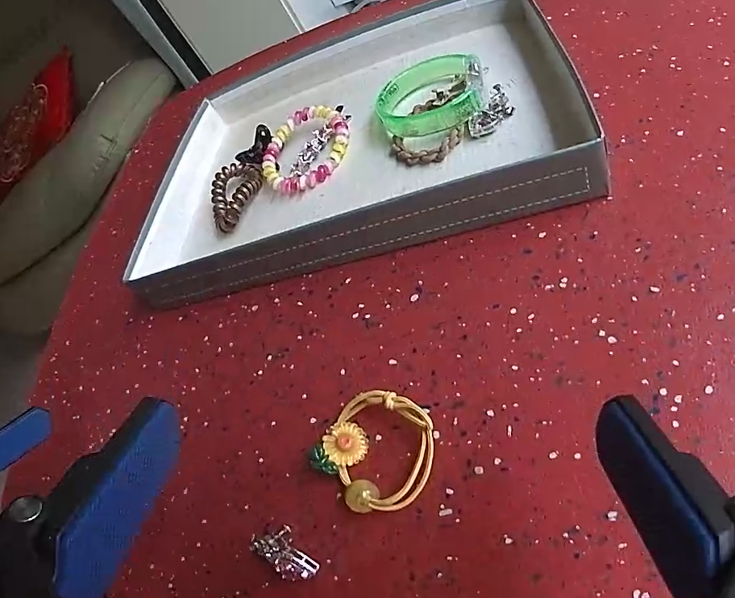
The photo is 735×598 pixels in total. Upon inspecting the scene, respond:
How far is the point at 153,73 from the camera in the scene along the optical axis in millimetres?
1027

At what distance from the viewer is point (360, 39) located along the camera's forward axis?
14.10 inches

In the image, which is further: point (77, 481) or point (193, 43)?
point (193, 43)

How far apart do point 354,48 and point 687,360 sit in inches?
13.13

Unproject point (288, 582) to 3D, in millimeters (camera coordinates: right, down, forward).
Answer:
(-34, 120, 184)

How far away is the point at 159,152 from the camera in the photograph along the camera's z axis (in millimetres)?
488

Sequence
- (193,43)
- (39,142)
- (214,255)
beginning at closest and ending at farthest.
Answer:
(214,255) → (193,43) → (39,142)

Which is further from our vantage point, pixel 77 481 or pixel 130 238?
pixel 130 238

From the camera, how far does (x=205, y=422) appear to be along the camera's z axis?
0.824ft

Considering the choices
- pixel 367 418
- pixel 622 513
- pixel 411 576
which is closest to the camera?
pixel 622 513

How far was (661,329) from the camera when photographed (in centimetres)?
17.2

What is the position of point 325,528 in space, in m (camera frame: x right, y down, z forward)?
(-0.018, 0.096, 0.191)

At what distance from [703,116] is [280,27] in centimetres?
97.2

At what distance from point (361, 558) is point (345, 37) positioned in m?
0.361

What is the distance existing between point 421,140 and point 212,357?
17.7 cm

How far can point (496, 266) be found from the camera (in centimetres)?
22.4

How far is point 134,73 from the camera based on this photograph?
1.005 metres

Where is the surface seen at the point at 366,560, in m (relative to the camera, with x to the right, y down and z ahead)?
(-0.001, 0.103, 0.177)

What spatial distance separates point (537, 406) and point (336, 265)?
5.30 inches

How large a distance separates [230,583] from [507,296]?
0.182 meters

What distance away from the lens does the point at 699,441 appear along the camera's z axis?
0.143m

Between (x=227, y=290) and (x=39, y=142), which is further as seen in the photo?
(x=39, y=142)

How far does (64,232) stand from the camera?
100.3 cm
